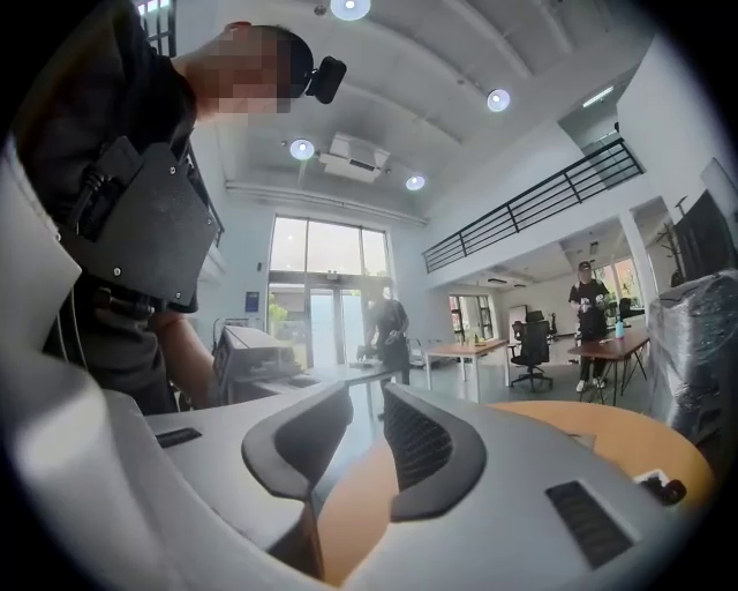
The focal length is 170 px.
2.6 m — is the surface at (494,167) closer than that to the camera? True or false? False
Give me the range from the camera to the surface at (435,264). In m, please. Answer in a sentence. The camera's distance to the surface at (435,264) comes out to 6.57 m.
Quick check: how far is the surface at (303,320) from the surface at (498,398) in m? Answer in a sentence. The vector from the surface at (303,320) to the surface at (498,398) has a length of 4.99 m.
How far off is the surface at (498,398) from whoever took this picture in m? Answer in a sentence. The picture puts the surface at (498,398) at a depth of 2.25 m.
